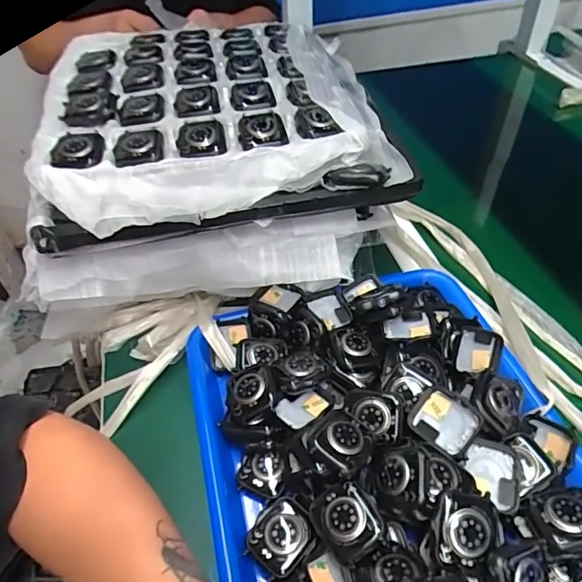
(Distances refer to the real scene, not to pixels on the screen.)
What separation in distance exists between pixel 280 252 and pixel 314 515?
20.7cm

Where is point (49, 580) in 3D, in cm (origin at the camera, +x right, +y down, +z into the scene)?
(-37.6, 45.0, 75.1)

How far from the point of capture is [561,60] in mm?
821

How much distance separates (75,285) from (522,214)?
3.293 ft

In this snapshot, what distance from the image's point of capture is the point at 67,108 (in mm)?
424

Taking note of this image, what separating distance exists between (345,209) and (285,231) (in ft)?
0.178

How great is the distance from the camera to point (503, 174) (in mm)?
1017

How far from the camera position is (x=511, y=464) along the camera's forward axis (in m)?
0.319

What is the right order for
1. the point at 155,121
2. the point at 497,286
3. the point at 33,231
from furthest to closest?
1. the point at 497,286
2. the point at 155,121
3. the point at 33,231

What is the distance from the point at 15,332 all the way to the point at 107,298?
124.6 cm

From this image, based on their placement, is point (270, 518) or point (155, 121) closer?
point (270, 518)

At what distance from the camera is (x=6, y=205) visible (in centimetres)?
154.5

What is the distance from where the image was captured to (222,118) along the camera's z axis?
414mm

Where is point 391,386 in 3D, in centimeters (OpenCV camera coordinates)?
(7.3, 6.9, 35.0)

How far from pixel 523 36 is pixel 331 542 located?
2.909 ft

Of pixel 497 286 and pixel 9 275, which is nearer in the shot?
pixel 497 286

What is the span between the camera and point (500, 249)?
117.1 centimetres

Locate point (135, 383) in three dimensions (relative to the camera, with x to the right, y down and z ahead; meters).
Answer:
(-0.128, 0.077, 0.398)

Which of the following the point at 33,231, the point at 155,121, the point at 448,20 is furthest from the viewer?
the point at 448,20

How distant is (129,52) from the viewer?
1.681 feet

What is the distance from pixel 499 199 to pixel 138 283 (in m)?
0.914

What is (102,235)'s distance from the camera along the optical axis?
0.357m
